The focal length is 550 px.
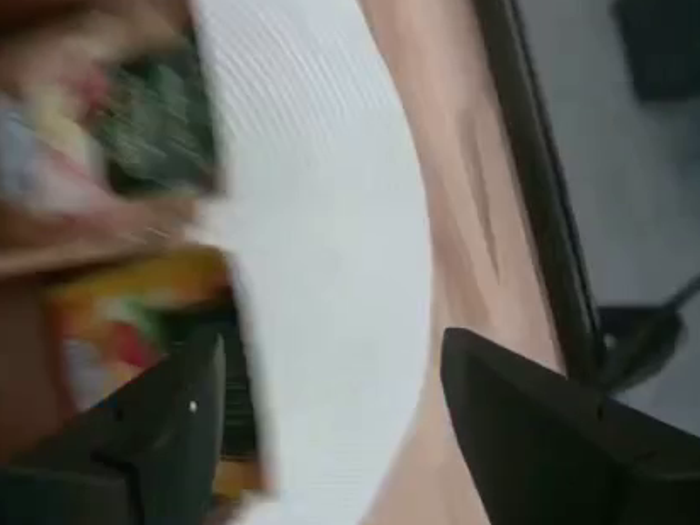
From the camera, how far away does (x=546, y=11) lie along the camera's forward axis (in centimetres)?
207.9

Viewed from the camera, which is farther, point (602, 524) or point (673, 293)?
point (673, 293)

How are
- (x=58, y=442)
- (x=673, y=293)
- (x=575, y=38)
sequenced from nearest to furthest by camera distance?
(x=58, y=442) → (x=575, y=38) → (x=673, y=293)

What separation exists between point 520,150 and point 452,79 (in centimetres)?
6.8

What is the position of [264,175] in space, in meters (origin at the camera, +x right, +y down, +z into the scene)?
(-0.038, -0.038, 0.241)

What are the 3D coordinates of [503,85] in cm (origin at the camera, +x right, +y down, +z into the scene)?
(9.6, -11.2, 36.1)

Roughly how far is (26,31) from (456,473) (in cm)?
28.3

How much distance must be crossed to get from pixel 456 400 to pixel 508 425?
18mm

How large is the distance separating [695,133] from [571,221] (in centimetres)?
289.6

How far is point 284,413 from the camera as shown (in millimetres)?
238

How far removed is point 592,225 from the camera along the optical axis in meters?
2.13

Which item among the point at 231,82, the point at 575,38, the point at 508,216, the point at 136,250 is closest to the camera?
the point at 136,250

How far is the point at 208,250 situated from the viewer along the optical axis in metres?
0.15

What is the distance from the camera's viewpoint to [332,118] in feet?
0.88

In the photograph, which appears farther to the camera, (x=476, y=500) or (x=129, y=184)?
(x=476, y=500)

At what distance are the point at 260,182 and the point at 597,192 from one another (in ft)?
7.12

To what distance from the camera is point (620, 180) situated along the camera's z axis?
230.0cm

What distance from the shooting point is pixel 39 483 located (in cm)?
3.8

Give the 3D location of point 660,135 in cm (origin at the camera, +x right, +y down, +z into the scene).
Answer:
(134.1, -55.8, 256.5)

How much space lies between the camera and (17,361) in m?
0.17

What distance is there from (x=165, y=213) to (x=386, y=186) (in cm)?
15.8

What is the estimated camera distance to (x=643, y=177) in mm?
2427

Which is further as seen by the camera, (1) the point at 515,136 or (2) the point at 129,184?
(1) the point at 515,136
